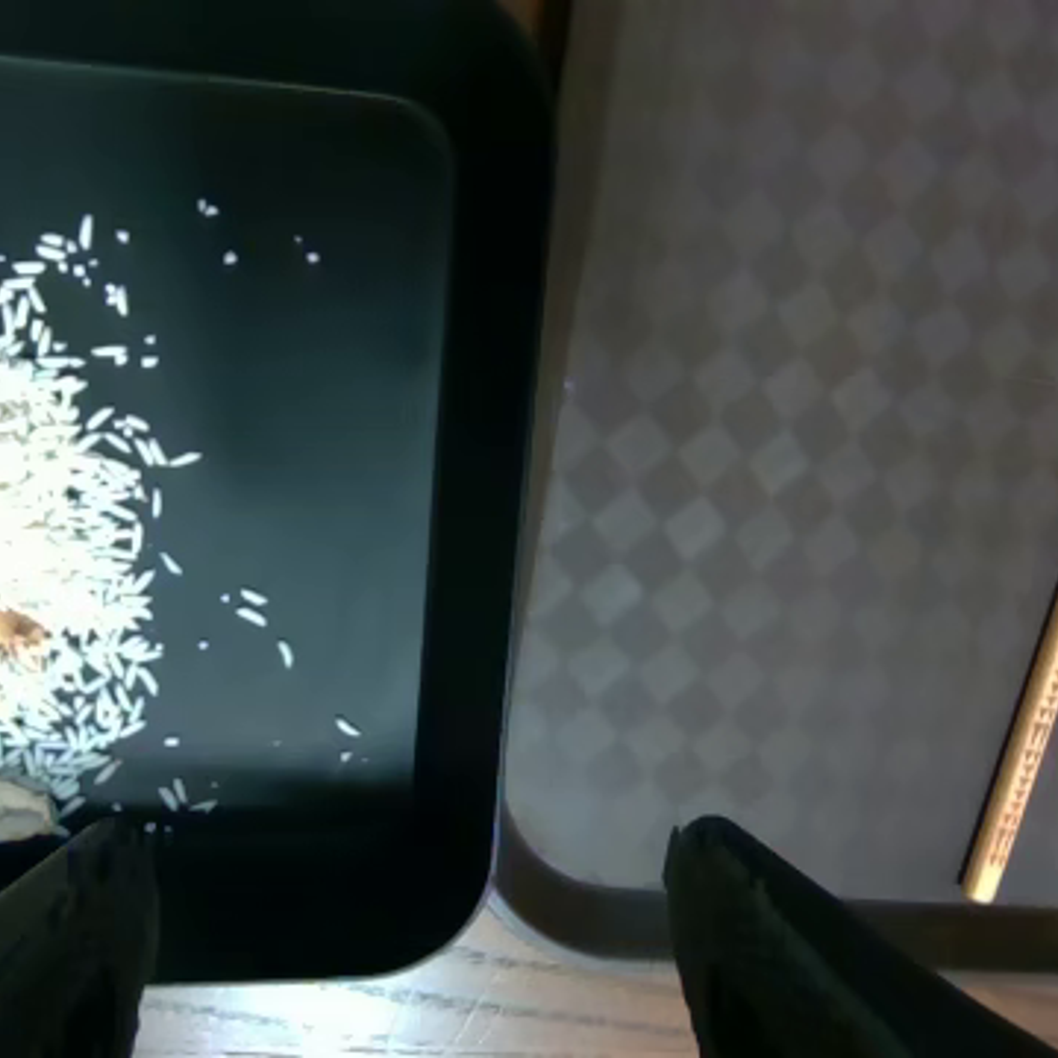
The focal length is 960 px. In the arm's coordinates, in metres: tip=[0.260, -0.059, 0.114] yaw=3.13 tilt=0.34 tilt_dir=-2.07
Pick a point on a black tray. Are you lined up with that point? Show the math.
Black tray: pixel (342, 116)
Spot straight below the gripper: (309, 598)
Offset right in the picture ≈ 0.007 m
Offset up in the picture ≈ 0.102 m
Picture right, in the arm's axes = (cos(yaw), sin(yaw)) = (cos(3.13), sin(3.13)) = (-1.000, 0.012)
Picture up, in the arm's axes = (-sin(yaw), cos(yaw)) = (-0.012, -1.000)
Move = offset right * picture right + offset up * picture up = 0.007 * (-1.000, 0.012) + 0.102 * (-0.012, -1.000) = (-0.008, -0.102) m
Goal = tip + move = (0.260, -0.059) + (-0.008, -0.102) = (0.252, -0.161) m
Length of the move = sqrt((-0.008)^2 + (-0.102)^2) = 0.102 m
Lined up (within 0.02 m)? 0.102 >= 0.02, so no
